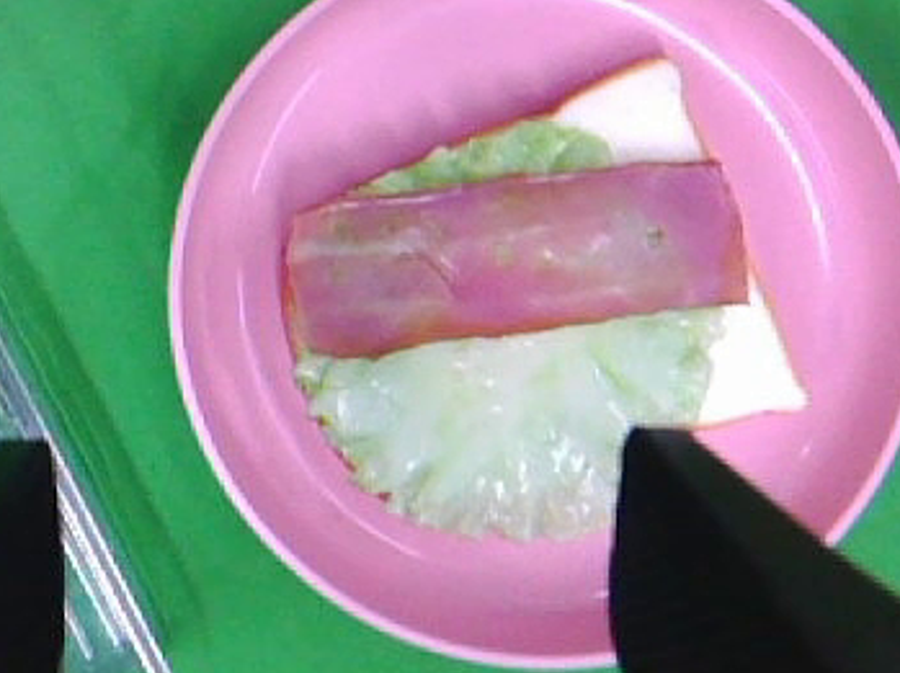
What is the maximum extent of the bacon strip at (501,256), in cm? It comes to about 12.5 centimeters.
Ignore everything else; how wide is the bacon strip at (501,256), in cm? 4.3 centimeters wide.
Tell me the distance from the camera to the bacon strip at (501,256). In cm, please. It's 34.9 centimeters away.
